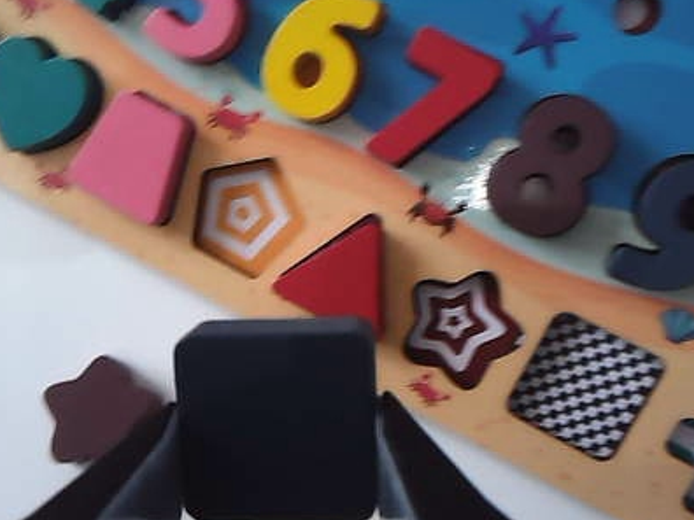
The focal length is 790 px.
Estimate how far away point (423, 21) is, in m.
0.231
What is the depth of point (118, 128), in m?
0.242
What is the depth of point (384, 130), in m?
0.228
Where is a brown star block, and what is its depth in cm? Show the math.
Pixel: (95, 407)
Endpoints: (50, 441), (131, 375)
Size in pixels = √((131 - 50)² + (441 - 375)²) = 104 px
Real size ≈ 3.1 cm
Depth = focal length × real size / size in pixels = 790 × 3.1 / 104 = 23.5 cm
